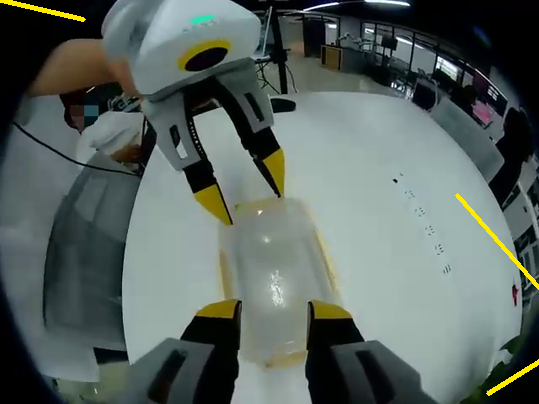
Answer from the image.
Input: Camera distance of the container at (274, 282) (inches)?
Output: approx. 9.1 inches
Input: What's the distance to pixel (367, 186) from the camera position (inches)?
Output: approx. 11.8 inches
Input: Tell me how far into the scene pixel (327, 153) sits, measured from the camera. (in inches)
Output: approx. 14.0 inches
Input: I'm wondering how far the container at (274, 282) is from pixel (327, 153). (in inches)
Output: approx. 11.2 inches
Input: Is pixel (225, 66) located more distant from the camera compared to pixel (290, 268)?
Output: no
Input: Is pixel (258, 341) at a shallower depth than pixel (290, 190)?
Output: yes
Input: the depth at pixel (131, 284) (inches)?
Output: approx. 9.4 inches
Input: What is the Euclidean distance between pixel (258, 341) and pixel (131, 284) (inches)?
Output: approx. 9.9 inches
